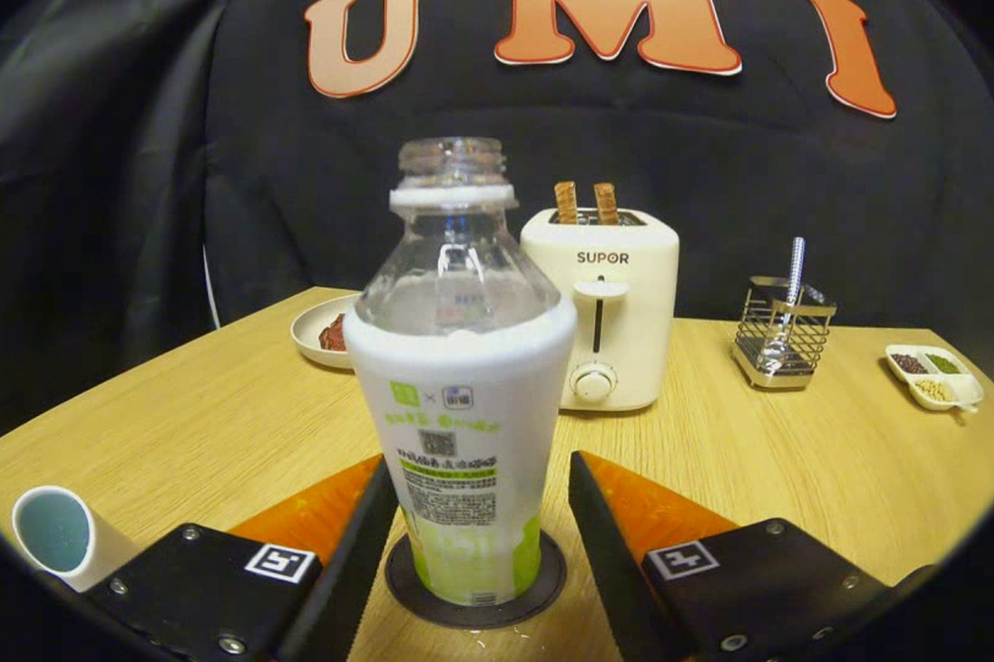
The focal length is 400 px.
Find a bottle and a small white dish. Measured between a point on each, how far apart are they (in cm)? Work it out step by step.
Bottle: pixel (459, 323), depth ≈ 7.5 cm
Small white dish: pixel (312, 321), depth ≈ 45.3 cm
Gap in the image plane ≈ 20.4 cm
Depth gap = 45.3 - 7.5 = 37.8 cm
Straight-line distance = √(gap in the image plane² + depth gap²) = √(20.4² + 37.8²) = 43.0 cm
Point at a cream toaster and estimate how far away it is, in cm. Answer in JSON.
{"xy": [612, 262], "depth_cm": 23.4}
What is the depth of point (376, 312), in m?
0.08
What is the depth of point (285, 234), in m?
0.71
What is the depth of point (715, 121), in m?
0.39
